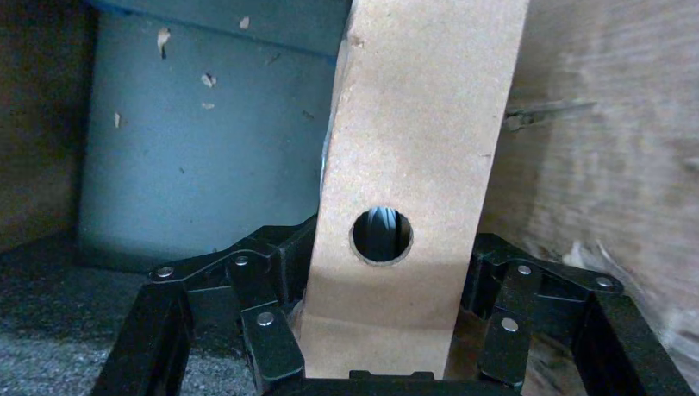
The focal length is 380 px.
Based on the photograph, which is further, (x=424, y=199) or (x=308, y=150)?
(x=308, y=150)

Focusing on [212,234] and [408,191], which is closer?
[408,191]

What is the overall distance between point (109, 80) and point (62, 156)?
68mm

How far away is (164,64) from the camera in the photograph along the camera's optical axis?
0.852 feet

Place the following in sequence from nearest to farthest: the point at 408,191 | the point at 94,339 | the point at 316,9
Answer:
the point at 408,191 → the point at 94,339 → the point at 316,9

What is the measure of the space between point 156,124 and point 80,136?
5.8 cm

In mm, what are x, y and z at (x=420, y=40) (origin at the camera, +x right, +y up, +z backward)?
(22, 49, -116)

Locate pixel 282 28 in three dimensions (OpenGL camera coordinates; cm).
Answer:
(-4.6, 11.4, -25.5)

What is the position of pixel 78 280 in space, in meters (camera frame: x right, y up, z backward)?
(-0.181, -0.055, -0.248)

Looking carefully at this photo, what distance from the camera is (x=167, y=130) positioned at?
270mm

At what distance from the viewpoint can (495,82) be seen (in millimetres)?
117

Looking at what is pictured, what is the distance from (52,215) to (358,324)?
27.8cm

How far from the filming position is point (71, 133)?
0.885 feet

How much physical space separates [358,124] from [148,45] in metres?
0.212

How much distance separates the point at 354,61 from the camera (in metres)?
0.117

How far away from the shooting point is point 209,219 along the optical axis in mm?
288

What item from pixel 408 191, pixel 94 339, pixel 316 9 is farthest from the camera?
pixel 316 9

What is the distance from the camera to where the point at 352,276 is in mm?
125

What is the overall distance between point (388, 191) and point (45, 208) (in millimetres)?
285

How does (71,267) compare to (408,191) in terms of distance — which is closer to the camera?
(408,191)

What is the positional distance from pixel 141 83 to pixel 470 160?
241mm

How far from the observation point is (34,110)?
25.4cm

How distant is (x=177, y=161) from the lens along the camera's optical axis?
0.904ft
